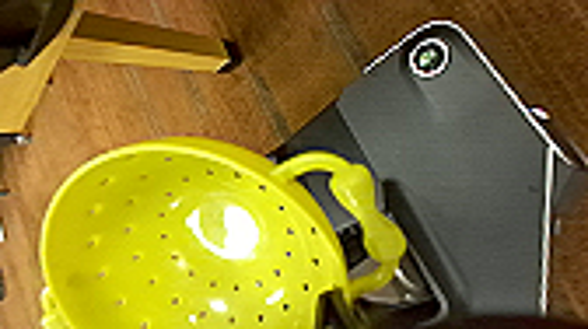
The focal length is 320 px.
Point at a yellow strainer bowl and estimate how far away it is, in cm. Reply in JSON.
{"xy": [190, 243], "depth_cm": 16.5}
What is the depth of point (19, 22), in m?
0.296
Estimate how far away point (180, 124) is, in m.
1.297
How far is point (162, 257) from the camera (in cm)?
16.1
